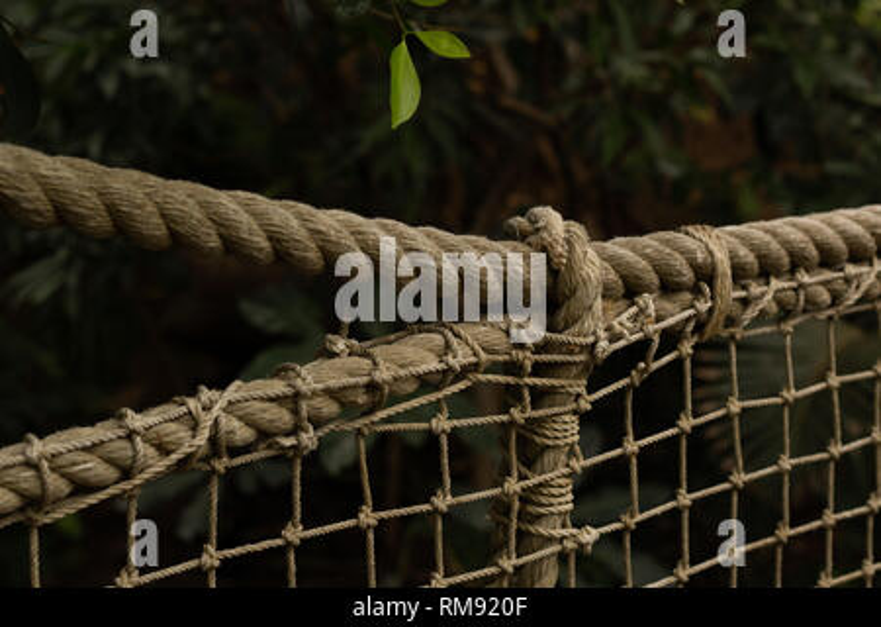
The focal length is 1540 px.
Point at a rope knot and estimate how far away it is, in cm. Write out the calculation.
Position in the image: (566, 267)
Opposite edges: (539, 208), (594, 330)
Size in the image = sqrt((594 - 539)^2 + (330 - 208)^2) = 134 px
True size: about 10.4 cm
Depth = focal length * true size / size in the image = 1540 * 10.4 / 134 = 119.5 cm
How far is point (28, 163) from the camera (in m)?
1.05
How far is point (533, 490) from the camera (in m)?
1.23
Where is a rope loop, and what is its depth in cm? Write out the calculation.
Position in the image: (717, 277)
Opposite edges: (709, 226), (721, 330)
Size in the image = sqrt((721 - 709)^2 + (330 - 226)^2) = 105 px
True size: about 8.8 cm
Depth = focal length * true size / size in the image = 1540 * 8.8 / 105 = 129.1 cm
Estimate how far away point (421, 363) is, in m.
1.16
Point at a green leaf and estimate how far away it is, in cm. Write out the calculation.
Position in the image: (404, 85)
Opposite edges: (402, 40), (402, 122)
Size in the image = 122 - 40 = 82 px
True size: about 5.7 cm
Depth = focal length * true size / size in the image = 1540 * 5.7 / 82 = 107.0 cm
